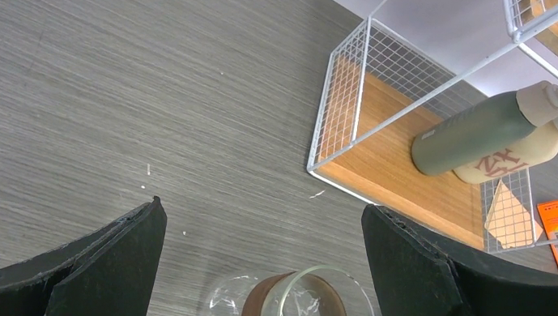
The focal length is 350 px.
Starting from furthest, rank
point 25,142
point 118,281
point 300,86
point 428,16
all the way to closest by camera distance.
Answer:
point 428,16
point 300,86
point 25,142
point 118,281

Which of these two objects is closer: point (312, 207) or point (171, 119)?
point (171, 119)

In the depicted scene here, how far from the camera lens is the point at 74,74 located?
32.1cm

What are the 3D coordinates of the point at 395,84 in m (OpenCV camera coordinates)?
(0.177, -0.111, 0.537)

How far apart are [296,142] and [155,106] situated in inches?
6.35

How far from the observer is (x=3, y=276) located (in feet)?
0.237

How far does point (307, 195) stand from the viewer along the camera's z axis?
1.298ft

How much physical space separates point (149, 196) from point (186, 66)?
15.2 cm

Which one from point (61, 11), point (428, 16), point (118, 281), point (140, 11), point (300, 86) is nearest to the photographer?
point (118, 281)

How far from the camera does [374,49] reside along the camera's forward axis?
53.5 cm

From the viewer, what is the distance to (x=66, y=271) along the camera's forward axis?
0.077 meters

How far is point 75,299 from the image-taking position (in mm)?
78

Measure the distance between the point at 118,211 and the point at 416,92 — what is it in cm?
46.1

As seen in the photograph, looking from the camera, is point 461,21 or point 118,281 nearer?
point 118,281

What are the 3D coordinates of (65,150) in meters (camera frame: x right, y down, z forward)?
(-0.182, -0.007, 0.293)

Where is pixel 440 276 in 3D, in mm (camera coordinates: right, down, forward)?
(39, 29, 84)

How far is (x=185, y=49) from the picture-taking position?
1.276 feet

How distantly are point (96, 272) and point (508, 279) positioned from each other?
9.4cm

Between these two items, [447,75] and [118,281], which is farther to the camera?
[447,75]

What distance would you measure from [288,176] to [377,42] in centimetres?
29.2

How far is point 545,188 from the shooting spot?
666 millimetres

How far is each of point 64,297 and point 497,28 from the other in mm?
672

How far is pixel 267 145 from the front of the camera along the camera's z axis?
395mm
